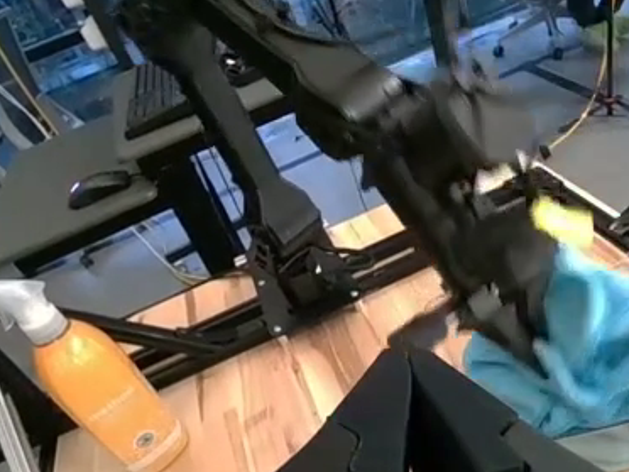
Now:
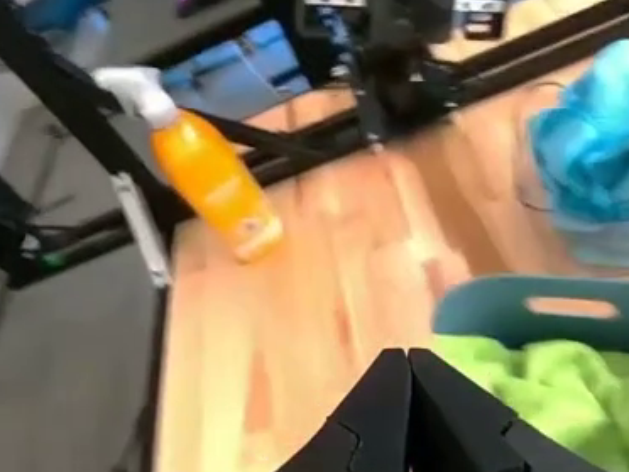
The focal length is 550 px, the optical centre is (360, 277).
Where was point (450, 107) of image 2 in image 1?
[354, 297]
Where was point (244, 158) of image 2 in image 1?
[137, 358]
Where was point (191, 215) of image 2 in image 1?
[76, 427]
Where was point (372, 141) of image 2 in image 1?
[277, 333]
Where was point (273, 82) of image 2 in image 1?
[168, 257]
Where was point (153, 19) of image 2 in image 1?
[44, 211]
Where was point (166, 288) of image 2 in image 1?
out of view
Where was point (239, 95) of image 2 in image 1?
[133, 269]
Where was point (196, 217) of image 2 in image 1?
[82, 430]
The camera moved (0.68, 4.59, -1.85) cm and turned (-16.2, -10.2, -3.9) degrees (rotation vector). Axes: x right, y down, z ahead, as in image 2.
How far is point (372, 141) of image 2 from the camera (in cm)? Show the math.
Same point in image 1: (277, 333)
Lens distortion: small
Without the rotation = (277, 333) rotated by (16.2, 10.2, 3.9) degrees = (377, 174)
Shift in y = 174 - 141 = 33 px
Pixels from centre = 174 - 277 = -103 px
Depth = (focal length * move down - pixels from centre * move ahead) / shift = (550 * 4.59 - (-103) * (-1.85)) / 33 = (2524.5 - 190.55) / 33 = 2333.95 / 33 = 70.7 cm
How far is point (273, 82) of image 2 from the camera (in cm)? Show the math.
Same point in image 1: (168, 257)
Lens distortion: small
Without the rotation = (168, 257) rotated by (16.2, 10.2, 3.9) degrees = (273, 90)
Shift in y = 90 - 82 = 8 px, too small to triangulate
Depth by eye ~ 262.8 cm
